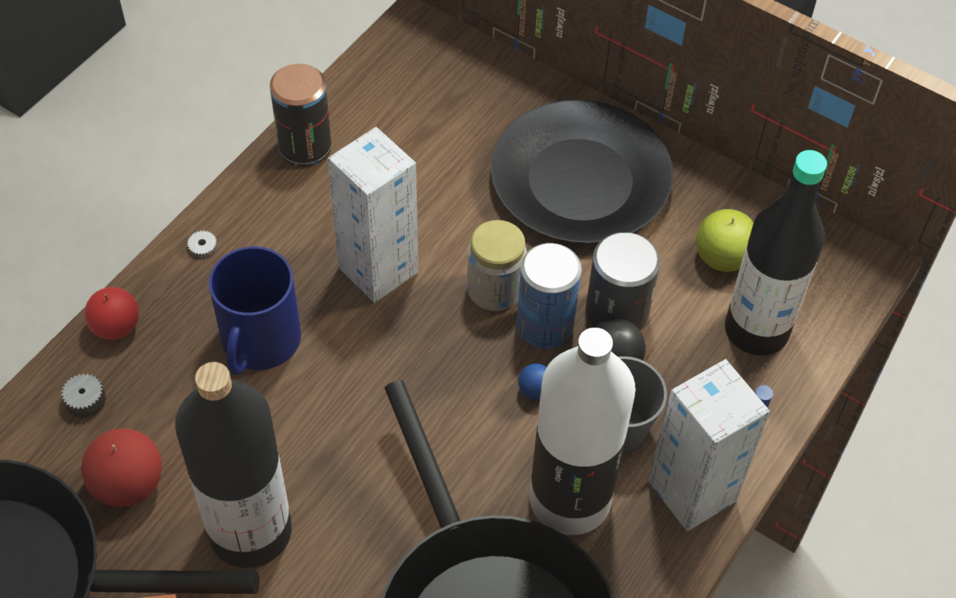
Can you tell me whether point (54, 19) or the bottle at (778, 263) is closer to the camera? Reply in plain English.
The bottle at (778, 263) is in front.
Distance of the box at (375, 213) from the lens? Reply in plain English.
That's 1.59 m.
Distance, the box at (375, 213) to the bottle at (778, 263)? Reply in plain English.
Somewhere around 0.43 m.
